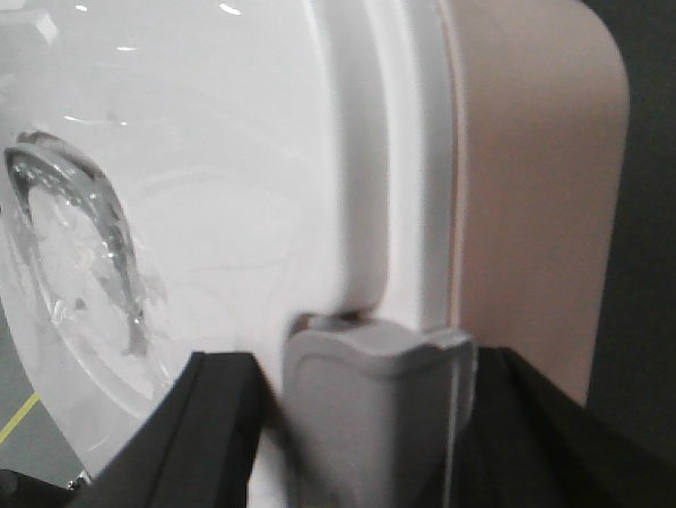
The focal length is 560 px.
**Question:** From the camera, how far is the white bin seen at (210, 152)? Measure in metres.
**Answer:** The camera is 0.111 metres from the white bin seen at (210, 152).

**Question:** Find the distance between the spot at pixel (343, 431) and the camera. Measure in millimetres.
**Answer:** Estimated at 92 millimetres.

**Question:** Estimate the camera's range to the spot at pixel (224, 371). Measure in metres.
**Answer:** 0.101 metres, roughly.

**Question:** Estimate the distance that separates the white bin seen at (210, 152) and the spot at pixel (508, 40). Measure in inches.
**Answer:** Roughly 2.3 inches.

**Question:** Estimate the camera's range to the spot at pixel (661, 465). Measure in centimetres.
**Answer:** 7.4 centimetres, roughly.

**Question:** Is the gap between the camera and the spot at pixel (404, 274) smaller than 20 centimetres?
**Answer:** yep

